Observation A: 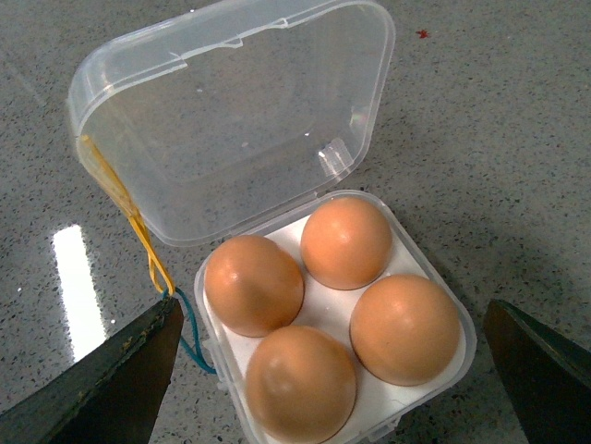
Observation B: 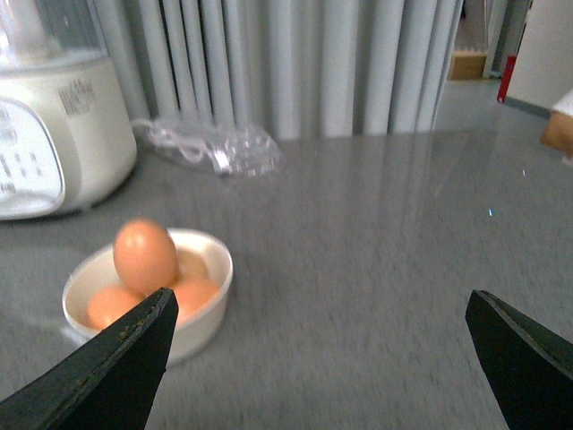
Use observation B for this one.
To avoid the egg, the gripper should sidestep right.
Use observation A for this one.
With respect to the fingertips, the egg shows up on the right side of the frame.
